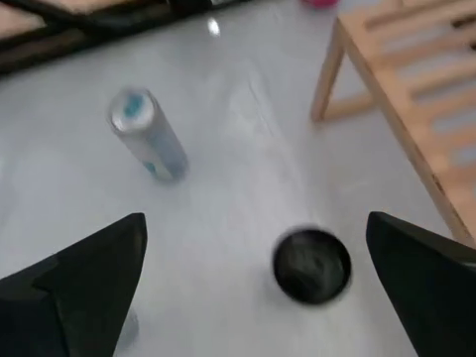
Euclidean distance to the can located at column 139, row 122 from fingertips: 22.8 cm
